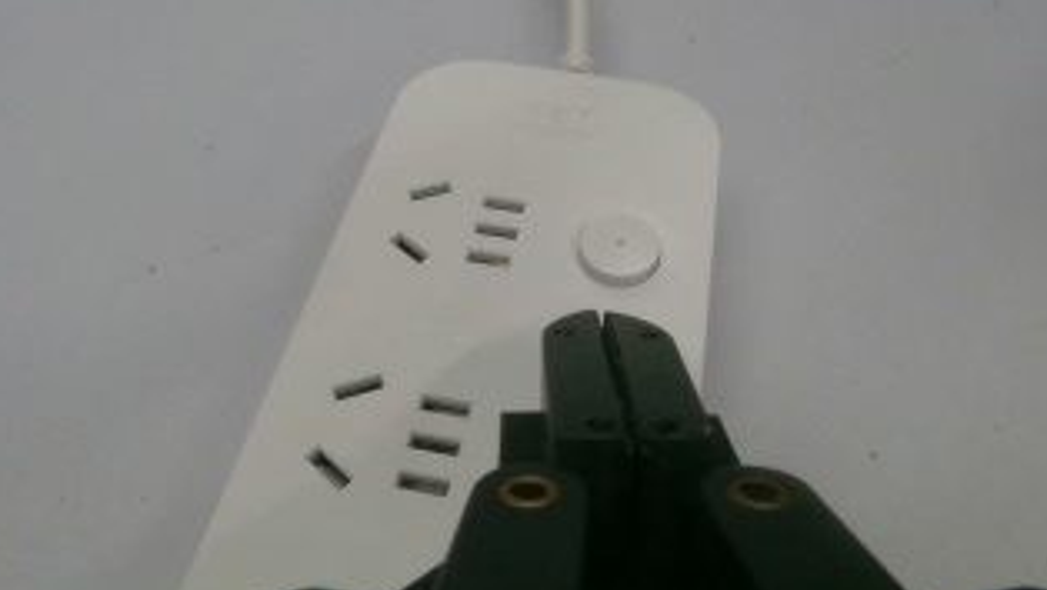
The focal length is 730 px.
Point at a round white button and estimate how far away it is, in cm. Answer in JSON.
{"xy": [618, 248], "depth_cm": 12.3}
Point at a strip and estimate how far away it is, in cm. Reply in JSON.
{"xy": [488, 301], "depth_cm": 11.9}
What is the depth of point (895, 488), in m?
0.137
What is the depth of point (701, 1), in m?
0.212
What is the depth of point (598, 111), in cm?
14.3
